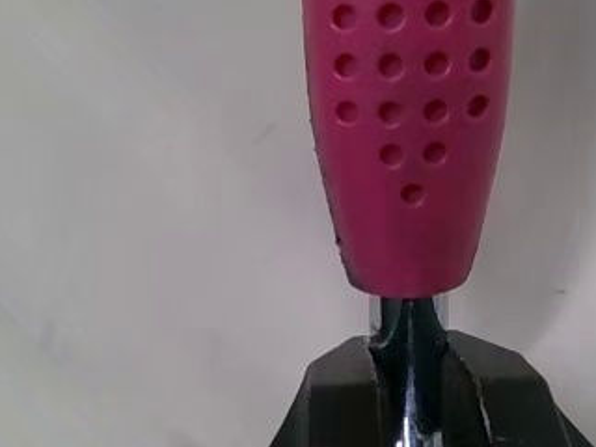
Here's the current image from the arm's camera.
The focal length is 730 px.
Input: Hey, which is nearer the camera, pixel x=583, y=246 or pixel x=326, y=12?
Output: pixel x=326, y=12
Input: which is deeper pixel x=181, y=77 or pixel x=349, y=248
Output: pixel x=181, y=77
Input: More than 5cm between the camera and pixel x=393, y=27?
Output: yes
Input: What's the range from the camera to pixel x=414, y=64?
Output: 7.2cm
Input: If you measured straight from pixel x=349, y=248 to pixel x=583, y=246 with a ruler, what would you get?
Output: 4.2cm
